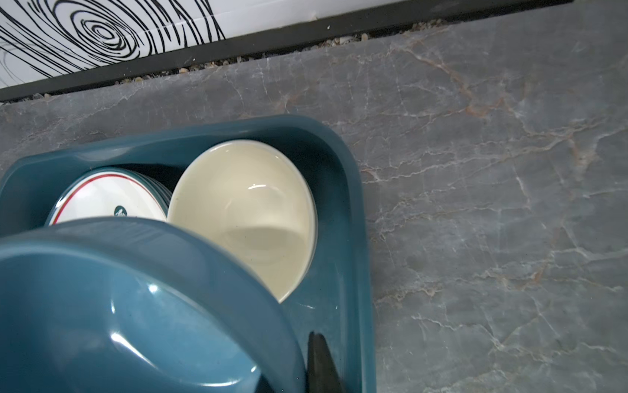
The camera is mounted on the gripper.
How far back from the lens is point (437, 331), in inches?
8
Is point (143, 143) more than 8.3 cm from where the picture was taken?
Yes.
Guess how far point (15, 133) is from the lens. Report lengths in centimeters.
33
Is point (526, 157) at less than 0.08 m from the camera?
No.
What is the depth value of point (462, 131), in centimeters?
21
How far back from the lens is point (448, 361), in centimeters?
19
